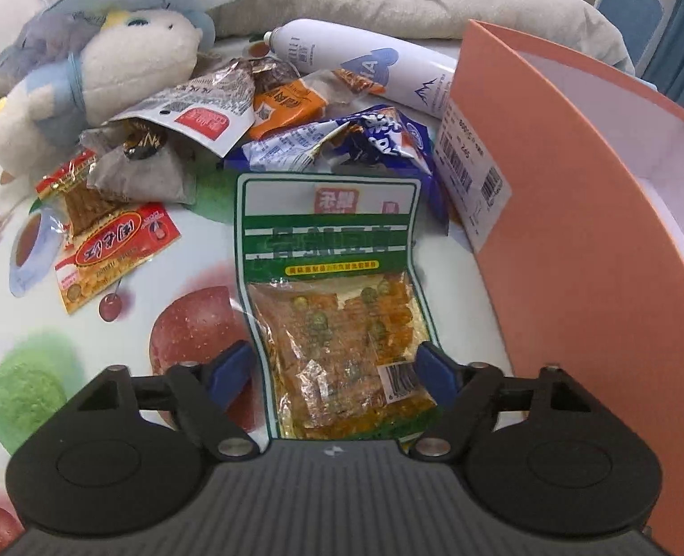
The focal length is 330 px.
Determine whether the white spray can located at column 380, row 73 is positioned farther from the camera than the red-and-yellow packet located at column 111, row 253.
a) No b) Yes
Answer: b)
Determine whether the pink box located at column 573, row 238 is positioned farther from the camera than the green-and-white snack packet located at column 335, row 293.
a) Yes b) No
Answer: b)
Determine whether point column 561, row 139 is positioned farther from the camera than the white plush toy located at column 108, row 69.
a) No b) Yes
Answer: a)
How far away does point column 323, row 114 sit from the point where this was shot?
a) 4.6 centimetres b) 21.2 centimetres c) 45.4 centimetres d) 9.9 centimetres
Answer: b)
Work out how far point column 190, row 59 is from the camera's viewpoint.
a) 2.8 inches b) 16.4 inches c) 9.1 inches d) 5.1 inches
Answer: c)
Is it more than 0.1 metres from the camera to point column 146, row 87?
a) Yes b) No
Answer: a)
